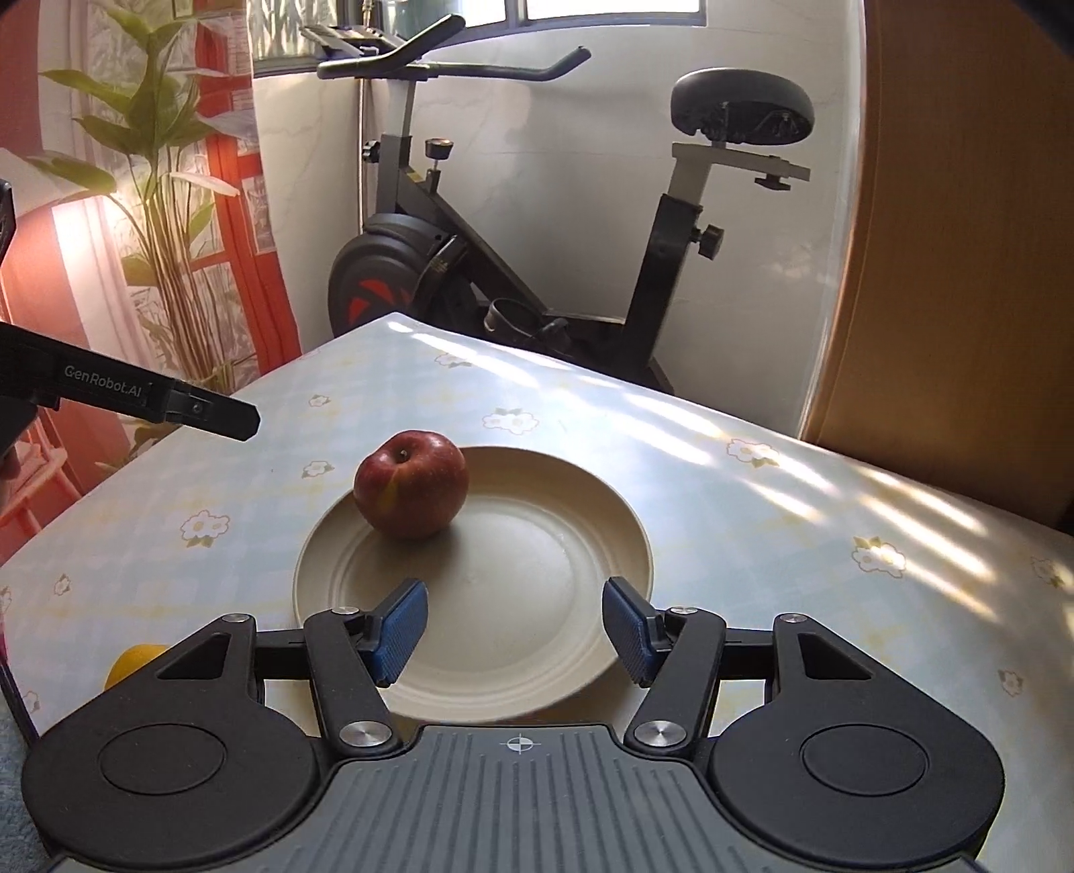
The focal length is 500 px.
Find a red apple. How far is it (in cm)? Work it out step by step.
Position in the image: (411, 493)
Edge pixels: (372, 526), (454, 444)
Apparent size = sqrt((454 - 372)**2 + (526 - 444)**2) = 116 px
Physical size ~ 6.8 cm
Distance = focal length * physical size / apparent size = 500 * 6.8 / 116 = 29.3 cm
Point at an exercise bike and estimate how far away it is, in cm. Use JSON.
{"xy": [482, 255], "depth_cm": 87.4}
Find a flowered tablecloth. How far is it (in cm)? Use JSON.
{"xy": [805, 525], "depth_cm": 30.4}
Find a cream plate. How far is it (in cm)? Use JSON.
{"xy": [549, 571], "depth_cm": 28.3}
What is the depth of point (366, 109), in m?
1.078
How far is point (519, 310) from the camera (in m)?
0.735
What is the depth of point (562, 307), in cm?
116.4
